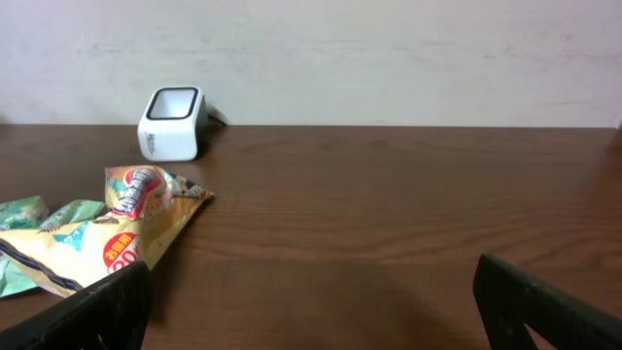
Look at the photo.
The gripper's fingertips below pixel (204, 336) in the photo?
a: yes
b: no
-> b
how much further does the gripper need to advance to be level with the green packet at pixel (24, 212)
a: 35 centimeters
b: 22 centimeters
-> b
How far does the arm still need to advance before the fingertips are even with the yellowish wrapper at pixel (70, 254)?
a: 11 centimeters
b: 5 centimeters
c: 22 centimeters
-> a
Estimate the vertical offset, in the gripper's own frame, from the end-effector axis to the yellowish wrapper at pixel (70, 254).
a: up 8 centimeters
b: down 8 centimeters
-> b
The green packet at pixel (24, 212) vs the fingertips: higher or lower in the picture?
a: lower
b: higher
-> b
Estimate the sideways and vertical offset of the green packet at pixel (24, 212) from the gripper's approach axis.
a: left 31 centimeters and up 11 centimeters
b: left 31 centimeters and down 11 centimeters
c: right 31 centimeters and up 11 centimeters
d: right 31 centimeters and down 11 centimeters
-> b
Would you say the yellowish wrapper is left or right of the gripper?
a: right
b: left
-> b
